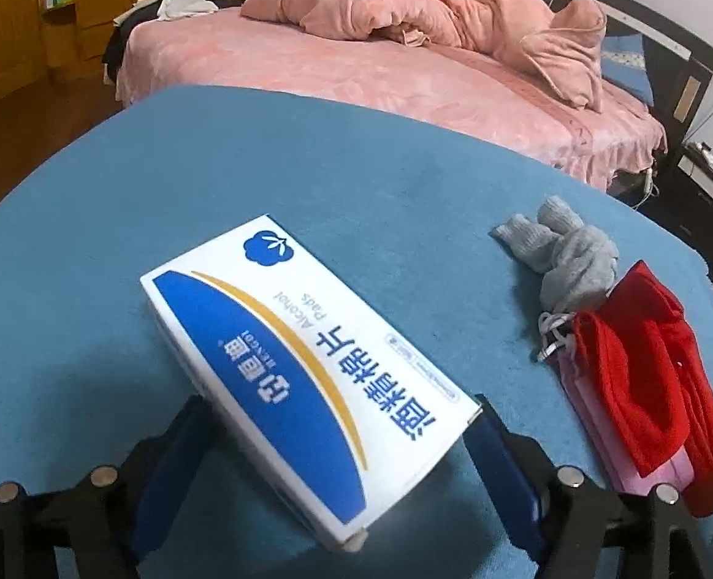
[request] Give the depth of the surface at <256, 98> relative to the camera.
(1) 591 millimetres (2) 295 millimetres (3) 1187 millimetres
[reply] 2
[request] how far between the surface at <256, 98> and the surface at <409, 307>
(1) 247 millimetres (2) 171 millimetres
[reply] 1
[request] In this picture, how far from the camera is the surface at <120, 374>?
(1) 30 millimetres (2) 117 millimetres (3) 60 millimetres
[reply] 2
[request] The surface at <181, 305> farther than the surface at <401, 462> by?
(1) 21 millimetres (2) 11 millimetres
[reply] 1
